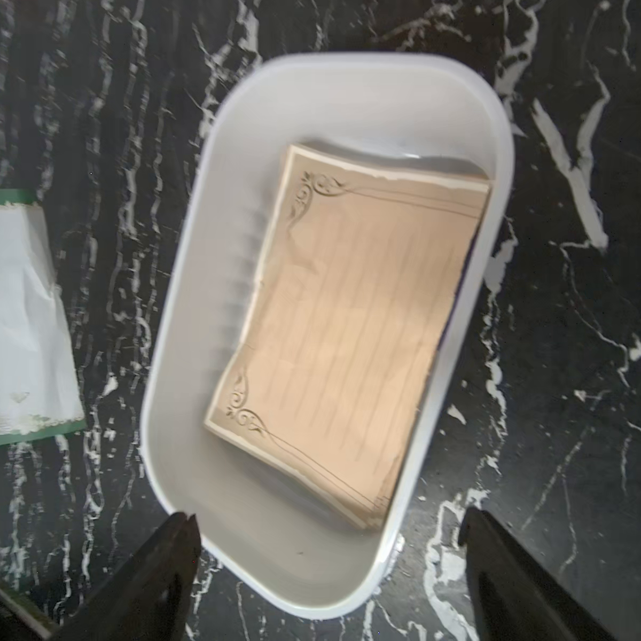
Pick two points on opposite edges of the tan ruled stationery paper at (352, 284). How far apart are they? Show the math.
True size ≈ 18.7 cm
Opposite edges: (292, 475), (389, 168)
Apparent size = sqrt((389 - 292)^2 + (475 - 168)^2) = 322 px
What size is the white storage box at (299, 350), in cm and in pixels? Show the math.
True size ≈ 25.6 cm
Opposite edges: (231, 569), (393, 53)
Apparent size = sqrt((393 - 231)^2 + (569 - 53)^2) = 541 px
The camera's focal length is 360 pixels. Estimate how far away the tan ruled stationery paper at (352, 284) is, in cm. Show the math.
Distance = focal length * true size / apparent size = 360 * 18.7 / 322 = 20.9 cm
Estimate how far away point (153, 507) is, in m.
0.310
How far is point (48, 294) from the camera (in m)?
0.258
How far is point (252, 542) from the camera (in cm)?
20.3
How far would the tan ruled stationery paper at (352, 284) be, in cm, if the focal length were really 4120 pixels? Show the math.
Distance = focal length * true size / apparent size = 4120 * 18.7 / 322 = 239.3 cm
